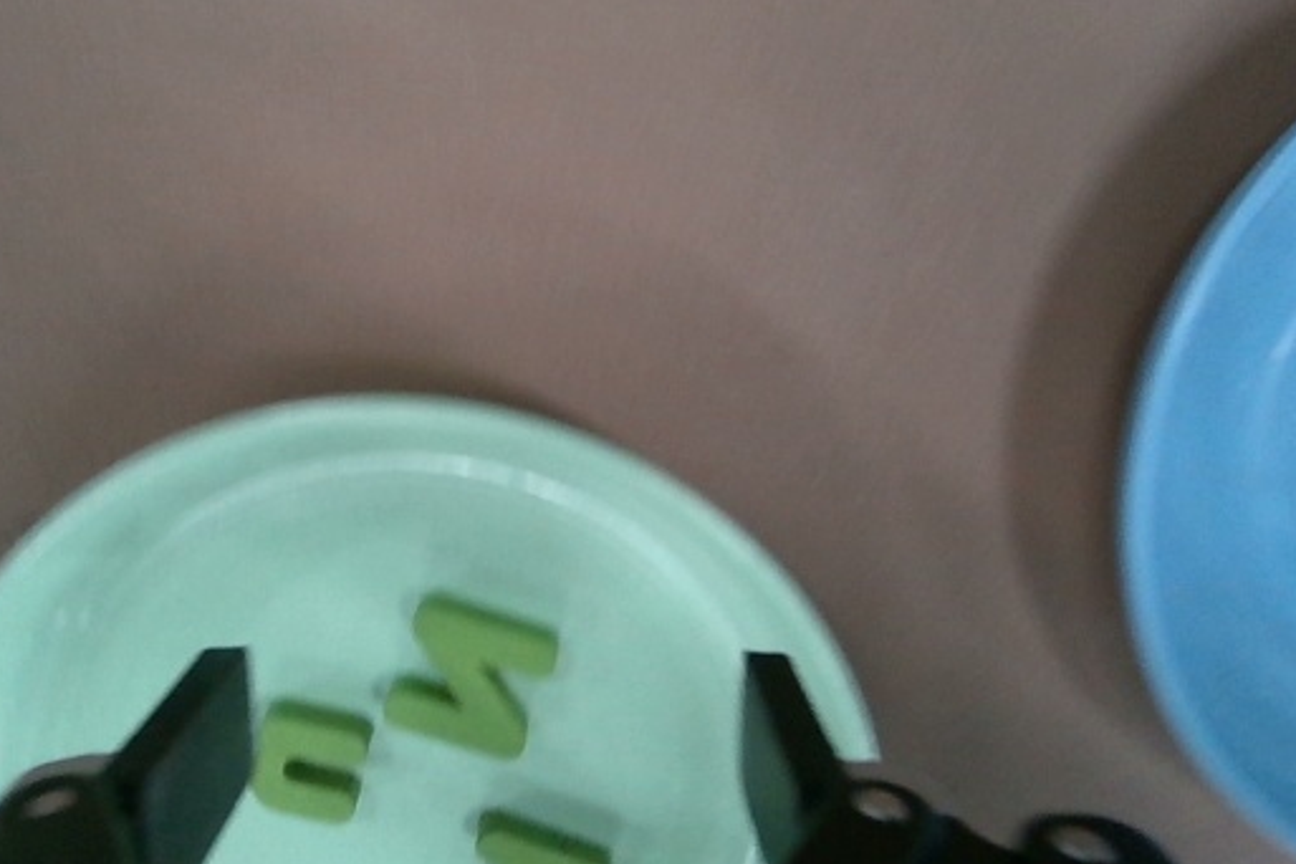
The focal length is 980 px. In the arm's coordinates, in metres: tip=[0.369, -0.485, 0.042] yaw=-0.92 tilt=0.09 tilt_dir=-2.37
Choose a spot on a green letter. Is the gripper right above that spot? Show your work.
Green letter: pixel (473, 642)
Where the gripper would land: (505, 607)
Offset right in the image: about -0.007 m
Offset up in the image: about -0.006 m
Image right, in the arm's axes = (cos(yaw), sin(yaw)) = (cos(-0.92), sin(-0.92)) = (0.606, -0.796)
Image up, in the arm's axes = (-sin(yaw), cos(yaw)) = (0.796, 0.606)
Move = offset right * image right + offset up * image up = -0.007 * (0.606, -0.796) + (-0.006) * (0.796, 0.606) = (-0.009, 0.002) m
Goal = tip + move = (0.369, -0.485) + (-0.009, 0.002) = (0.360, -0.483) m
Distance to move = sqrt((-0.009)^2 + 0.002^2) = 0.009 m
Lined up (within 0.02 m)? 0.009 < 0.02, so yes
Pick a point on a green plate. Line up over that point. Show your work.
Green plate: pixel (291, 534)
Where the gripper would land: (505, 607)
Offset right in the image: about -0.045 m
Offset up in the image: about 0.017 m
Image right, in the arm's axes = (cos(yaw), sin(yaw)) = (cos(-0.92), sin(-0.92)) = (0.606, -0.796)
Image up, in the arm's axes = (-sin(yaw), cos(yaw)) = (0.796, 0.606)
Move = offset right * image right + offset up * image up = -0.045 * (0.606, -0.796) + 0.017 * (0.796, 0.606) = (-0.014, 0.046) m
Goal = tip + move = (0.369, -0.485) + (-0.014, 0.046) = (0.355, -0.439) m
Distance to move = sqrt((-0.014)^2 + 0.046^2) = 0.048 m
Already lined up (within 0.02 m)? 0.048 >= 0.02, so no
